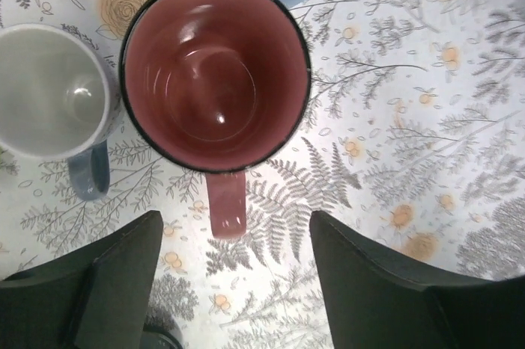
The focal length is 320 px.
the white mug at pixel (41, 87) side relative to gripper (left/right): left
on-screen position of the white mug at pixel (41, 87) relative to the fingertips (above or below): above
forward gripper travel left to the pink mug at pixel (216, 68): 5.6 inches
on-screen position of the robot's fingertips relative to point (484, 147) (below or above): below
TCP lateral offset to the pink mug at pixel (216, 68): left: 0.7 inches
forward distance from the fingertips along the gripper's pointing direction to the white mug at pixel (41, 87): 3.6 inches
